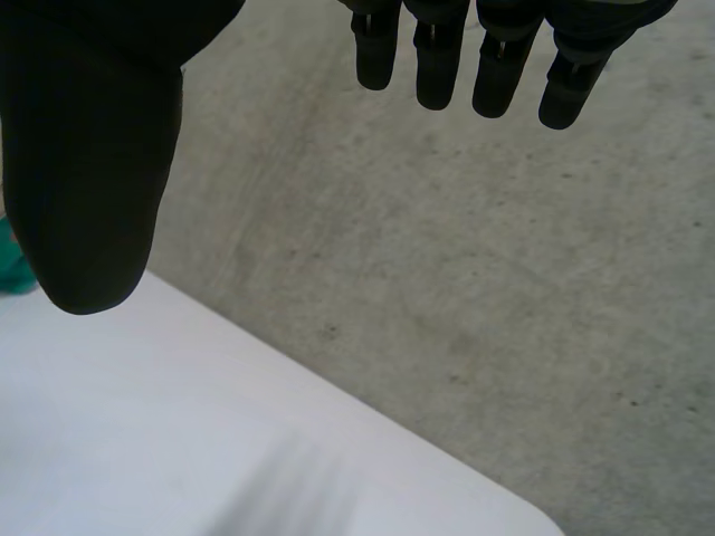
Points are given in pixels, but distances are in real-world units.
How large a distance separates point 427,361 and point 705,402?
1.256 feet

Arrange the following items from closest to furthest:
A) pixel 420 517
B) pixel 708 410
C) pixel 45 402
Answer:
1. pixel 45 402
2. pixel 420 517
3. pixel 708 410

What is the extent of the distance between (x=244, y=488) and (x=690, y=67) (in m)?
0.733

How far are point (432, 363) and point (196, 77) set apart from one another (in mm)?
589

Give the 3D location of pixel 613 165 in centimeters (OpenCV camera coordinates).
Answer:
(35.8, -13.6, 60.0)

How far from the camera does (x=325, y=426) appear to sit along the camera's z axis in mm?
567

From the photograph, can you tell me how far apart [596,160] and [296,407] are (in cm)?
52.8

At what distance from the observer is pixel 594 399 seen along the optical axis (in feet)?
2.068

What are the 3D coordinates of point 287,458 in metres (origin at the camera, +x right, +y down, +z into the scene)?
(-0.070, 0.206, 0.466)

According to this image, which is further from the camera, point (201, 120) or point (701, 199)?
point (201, 120)

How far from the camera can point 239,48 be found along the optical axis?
2.260 ft

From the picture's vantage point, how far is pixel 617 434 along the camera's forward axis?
628 mm

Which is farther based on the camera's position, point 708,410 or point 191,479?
point 708,410

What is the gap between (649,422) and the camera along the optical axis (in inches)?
24.35

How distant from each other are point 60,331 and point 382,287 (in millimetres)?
417

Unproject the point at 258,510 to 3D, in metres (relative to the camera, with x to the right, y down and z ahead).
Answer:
(-0.082, 0.214, 0.378)

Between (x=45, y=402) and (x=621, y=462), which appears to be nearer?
(x=45, y=402)

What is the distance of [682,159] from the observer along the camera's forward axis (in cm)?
58.3

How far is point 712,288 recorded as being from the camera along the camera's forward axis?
1.932 ft

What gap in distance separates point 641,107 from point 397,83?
0.335 m

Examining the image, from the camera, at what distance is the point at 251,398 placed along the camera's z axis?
538 millimetres

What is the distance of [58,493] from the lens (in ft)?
1.004

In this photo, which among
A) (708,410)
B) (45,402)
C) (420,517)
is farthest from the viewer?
(708,410)
